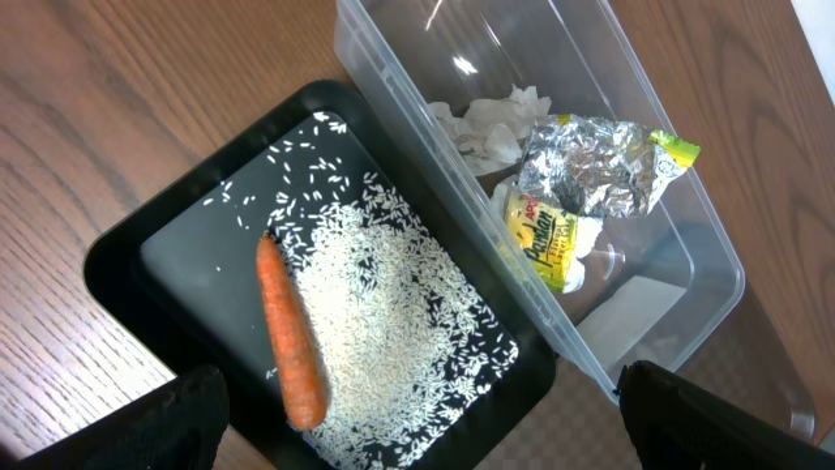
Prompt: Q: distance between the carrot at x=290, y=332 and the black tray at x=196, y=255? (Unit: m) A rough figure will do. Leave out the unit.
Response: 0.08

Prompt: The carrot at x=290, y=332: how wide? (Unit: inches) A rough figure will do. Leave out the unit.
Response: 1

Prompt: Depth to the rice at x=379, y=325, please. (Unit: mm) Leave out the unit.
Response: 311

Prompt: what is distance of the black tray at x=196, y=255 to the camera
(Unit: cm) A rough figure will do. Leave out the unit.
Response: 27

